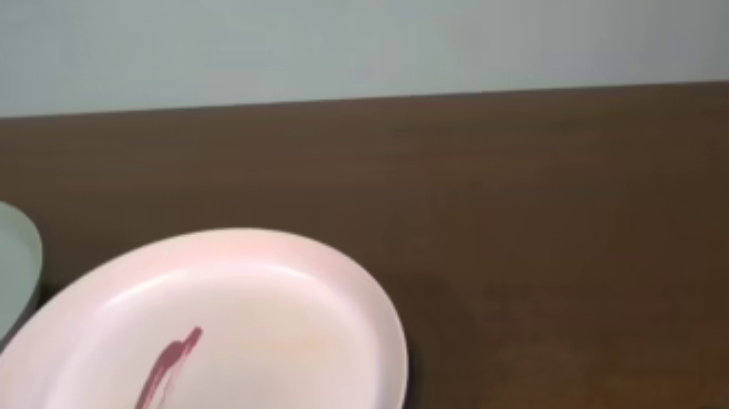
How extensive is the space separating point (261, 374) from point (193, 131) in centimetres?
32.3

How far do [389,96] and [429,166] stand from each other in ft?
0.45

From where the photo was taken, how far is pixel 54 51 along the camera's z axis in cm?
62.8

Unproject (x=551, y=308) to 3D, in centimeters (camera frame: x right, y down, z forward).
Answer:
(9.6, 5.3, 37.7)

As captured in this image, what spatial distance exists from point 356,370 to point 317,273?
0.06 m

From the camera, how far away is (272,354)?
1.109ft

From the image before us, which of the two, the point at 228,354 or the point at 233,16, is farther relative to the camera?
the point at 233,16

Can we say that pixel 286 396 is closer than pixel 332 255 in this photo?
Yes

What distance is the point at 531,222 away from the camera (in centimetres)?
44.7

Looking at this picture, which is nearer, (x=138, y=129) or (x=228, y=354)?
(x=228, y=354)

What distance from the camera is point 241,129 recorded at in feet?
1.97

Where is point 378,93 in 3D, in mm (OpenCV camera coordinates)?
(12, -98, 633)

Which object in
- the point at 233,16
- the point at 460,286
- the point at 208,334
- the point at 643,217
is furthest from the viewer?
the point at 233,16

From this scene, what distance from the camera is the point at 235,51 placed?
618 millimetres

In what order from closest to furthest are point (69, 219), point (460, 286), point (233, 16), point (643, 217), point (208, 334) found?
point (208, 334), point (460, 286), point (643, 217), point (69, 219), point (233, 16)

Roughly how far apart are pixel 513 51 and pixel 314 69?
0.559 ft

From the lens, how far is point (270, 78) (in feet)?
2.07

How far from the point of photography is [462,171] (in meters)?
0.51

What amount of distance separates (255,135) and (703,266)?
0.34 meters

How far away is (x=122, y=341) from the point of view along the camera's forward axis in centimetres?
34.8

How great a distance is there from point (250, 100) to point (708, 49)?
15.35 inches

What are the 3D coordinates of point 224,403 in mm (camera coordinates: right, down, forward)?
(-63, 88, 319)

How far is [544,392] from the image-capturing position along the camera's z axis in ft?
1.08
